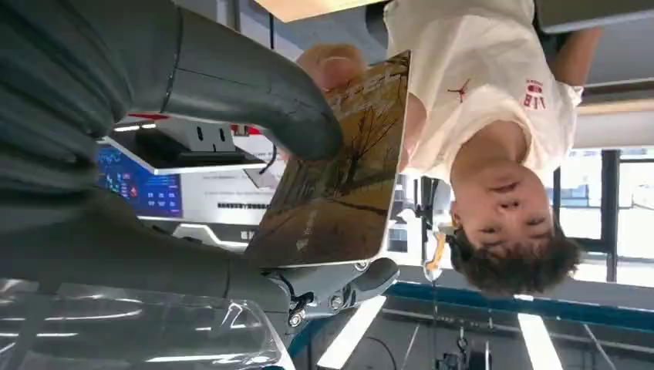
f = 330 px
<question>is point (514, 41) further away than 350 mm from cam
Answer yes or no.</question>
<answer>Yes.</answer>
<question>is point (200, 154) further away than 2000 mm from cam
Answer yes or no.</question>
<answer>No.</answer>
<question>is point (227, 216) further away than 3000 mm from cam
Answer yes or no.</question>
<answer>Yes.</answer>
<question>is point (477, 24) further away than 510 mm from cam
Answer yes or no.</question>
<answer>Yes.</answer>
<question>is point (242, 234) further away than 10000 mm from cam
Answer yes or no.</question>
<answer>No.</answer>
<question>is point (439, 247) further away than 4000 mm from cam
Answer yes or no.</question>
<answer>No.</answer>
